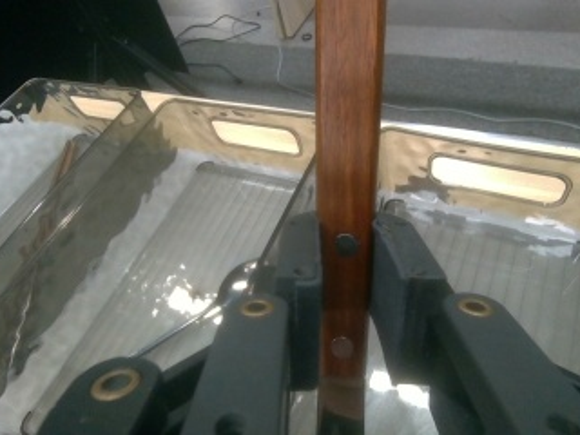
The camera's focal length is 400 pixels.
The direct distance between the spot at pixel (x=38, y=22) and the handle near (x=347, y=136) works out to 55.6 in.
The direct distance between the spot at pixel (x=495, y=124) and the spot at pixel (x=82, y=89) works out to 53.0 in.
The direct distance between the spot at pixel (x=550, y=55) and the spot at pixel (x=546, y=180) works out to 55.6 in.
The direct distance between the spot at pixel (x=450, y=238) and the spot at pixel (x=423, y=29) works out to 59.8 in.
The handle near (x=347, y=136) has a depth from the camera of 3.2 in.
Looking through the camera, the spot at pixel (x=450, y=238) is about 11.3 in away.
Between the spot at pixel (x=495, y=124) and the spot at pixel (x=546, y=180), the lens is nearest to the spot at pixel (x=546, y=180).
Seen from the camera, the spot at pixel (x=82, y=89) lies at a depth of 15.3 in.
